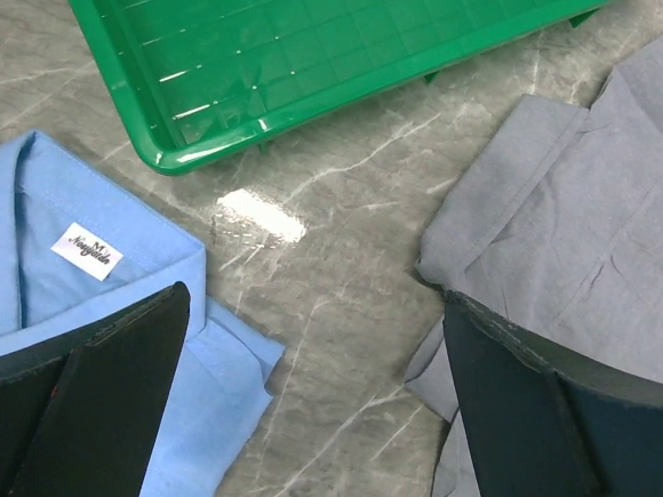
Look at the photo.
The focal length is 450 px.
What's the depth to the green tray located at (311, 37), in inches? ~11.9 inches
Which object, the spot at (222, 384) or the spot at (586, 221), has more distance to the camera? the spot at (586, 221)
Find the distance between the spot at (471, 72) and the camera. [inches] ~12.6 inches
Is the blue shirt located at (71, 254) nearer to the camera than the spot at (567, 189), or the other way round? the blue shirt located at (71, 254)
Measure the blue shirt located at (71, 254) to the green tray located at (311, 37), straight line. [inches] ~8.0 inches
